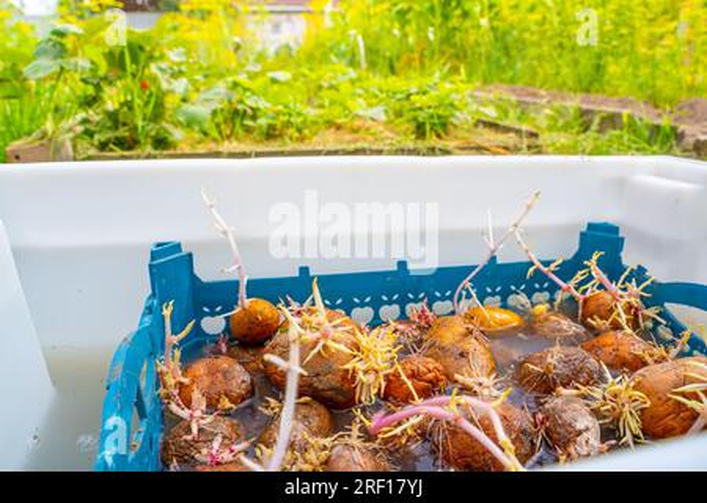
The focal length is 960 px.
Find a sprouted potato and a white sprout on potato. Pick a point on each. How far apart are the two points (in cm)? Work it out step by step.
Sprouted potato: pixel (247, 310), depth ~ 90.9 cm
White sprout on potato: pixel (494, 249), depth ~ 94.7 cm
Difference in the image plane ~ 24.5 cm
Depth difference = 94.7 - 90.9 = 3.8 cm
Total distance = sqrt(difference in the image plane**2 + depth difference**2) = sqrt(24.5**2 + 3.8**2) = 24.8 cm
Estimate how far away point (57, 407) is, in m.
0.92
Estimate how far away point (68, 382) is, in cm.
96.5
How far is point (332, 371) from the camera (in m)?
0.81
